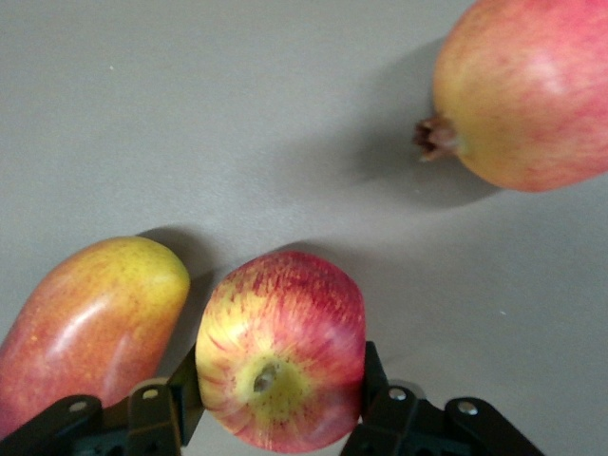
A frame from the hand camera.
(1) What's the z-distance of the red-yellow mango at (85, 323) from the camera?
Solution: 0.144 m, roughly.
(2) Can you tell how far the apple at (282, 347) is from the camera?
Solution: 0.124 m or so.
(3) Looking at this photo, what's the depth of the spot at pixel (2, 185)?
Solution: 0.195 m from the camera.
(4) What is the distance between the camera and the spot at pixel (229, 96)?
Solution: Roughly 0.178 m.
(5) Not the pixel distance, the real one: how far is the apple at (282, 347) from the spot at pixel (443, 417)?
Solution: Looks like 0.054 m.
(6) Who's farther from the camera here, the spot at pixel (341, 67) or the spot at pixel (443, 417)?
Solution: I'd go with the spot at pixel (341, 67).
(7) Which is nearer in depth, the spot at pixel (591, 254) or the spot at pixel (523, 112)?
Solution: Should be the spot at pixel (523, 112).
